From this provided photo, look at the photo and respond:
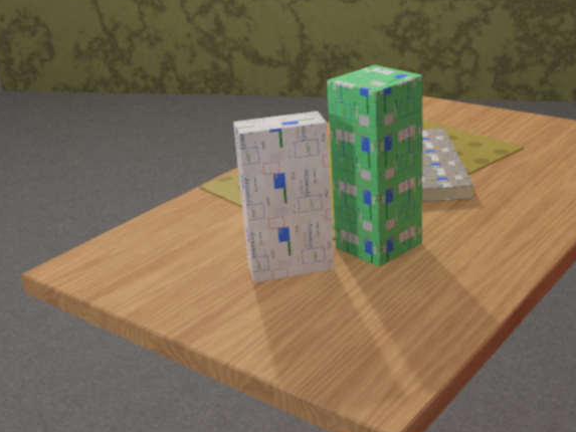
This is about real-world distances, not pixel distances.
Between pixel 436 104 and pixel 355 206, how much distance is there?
1.877ft

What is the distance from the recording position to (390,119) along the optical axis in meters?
0.83

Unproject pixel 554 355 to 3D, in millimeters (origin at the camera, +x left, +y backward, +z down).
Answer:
(-737, -2181, 385)

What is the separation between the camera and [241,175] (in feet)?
2.74

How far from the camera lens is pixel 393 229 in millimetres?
888

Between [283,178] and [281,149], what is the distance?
3.2 cm

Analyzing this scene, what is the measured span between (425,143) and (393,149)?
1.098 ft

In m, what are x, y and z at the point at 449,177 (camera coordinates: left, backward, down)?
(-0.214, -1.049, -0.051)

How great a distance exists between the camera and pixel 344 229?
91.4 centimetres

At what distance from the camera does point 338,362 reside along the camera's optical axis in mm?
737

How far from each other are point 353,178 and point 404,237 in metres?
0.10

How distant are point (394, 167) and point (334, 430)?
0.30 meters

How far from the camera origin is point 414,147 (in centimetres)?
87.2

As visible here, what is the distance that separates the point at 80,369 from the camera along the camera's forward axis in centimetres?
229.5

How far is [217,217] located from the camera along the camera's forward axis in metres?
1.04

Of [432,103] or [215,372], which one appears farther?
[432,103]

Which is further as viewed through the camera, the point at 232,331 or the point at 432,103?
the point at 432,103

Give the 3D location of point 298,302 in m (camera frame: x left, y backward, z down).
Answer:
(-0.011, -0.836, 0.091)

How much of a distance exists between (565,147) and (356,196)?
45.8cm

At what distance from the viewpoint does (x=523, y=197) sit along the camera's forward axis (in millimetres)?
1029
